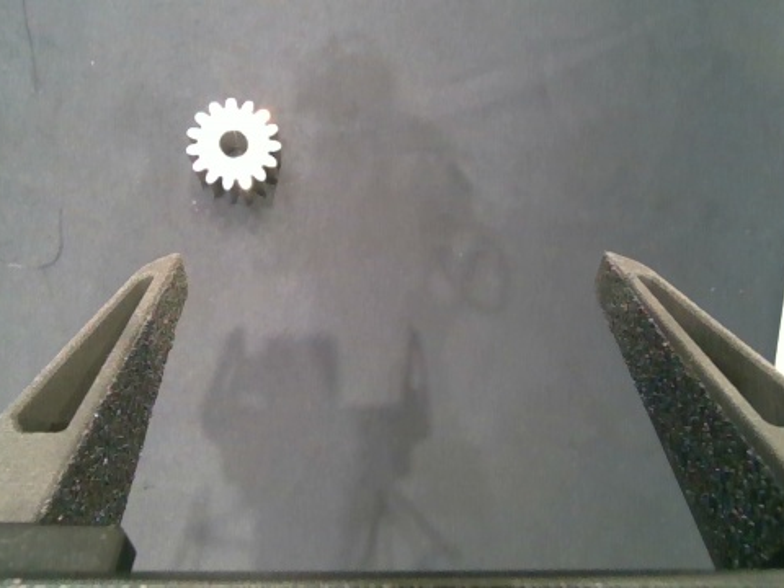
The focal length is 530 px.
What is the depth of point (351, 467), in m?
0.31
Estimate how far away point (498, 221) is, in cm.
33.3
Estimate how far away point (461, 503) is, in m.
0.32
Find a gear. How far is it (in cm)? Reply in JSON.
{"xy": [234, 147], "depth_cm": 30.1}
